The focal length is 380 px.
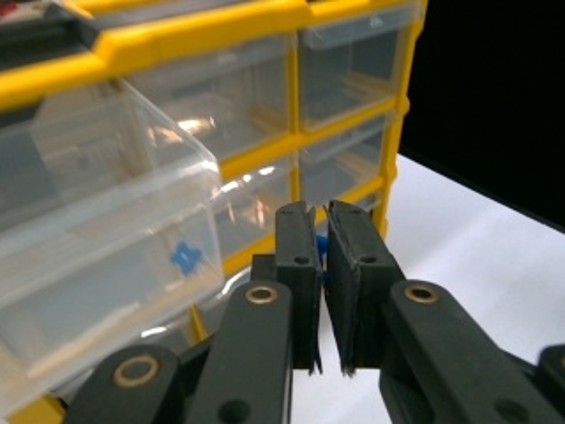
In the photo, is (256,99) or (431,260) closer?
(256,99)

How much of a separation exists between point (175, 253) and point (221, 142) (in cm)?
12.5

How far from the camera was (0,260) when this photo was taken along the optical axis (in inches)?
4.24

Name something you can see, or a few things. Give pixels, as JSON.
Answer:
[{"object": "open clear drawer", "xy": [64, 257]}]

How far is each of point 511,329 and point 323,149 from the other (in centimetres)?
28.2

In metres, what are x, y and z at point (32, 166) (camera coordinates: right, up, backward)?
(-0.113, 0.020, -0.171)

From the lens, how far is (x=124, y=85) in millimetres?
195

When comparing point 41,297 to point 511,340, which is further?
point 511,340

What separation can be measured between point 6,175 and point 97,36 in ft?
0.277

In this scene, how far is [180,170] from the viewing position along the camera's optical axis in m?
0.133

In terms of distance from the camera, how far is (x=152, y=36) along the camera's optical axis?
0.647 feet

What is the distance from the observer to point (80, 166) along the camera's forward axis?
18.5 centimetres

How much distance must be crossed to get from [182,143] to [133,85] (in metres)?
0.072

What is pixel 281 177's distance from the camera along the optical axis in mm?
329

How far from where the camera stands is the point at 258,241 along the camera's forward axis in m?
0.350

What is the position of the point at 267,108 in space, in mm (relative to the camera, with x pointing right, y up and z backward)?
(-11, 75, -278)

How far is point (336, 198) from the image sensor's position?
1.284ft

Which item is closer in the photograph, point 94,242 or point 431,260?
point 94,242
